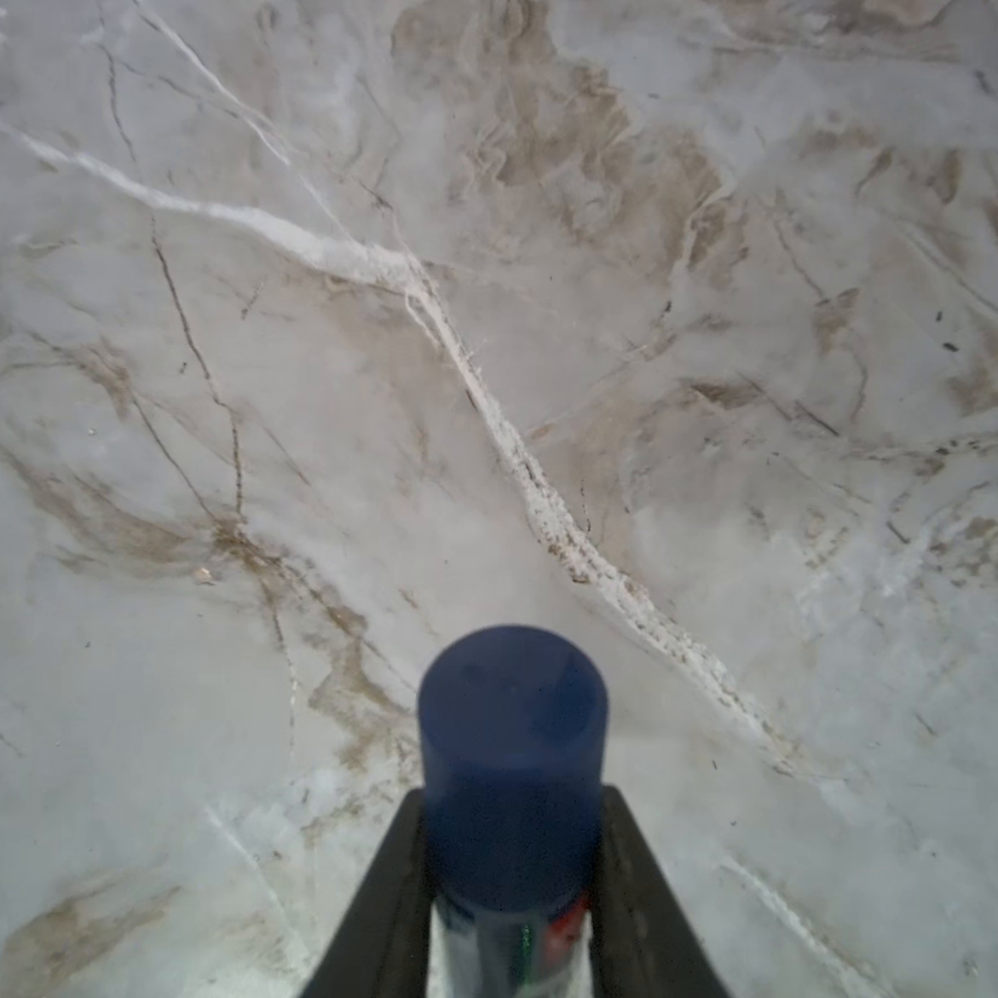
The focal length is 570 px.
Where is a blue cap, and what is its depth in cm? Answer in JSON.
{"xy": [510, 699], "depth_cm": 7.3}
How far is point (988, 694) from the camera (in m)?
0.17
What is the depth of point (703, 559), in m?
0.18
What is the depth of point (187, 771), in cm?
18.0
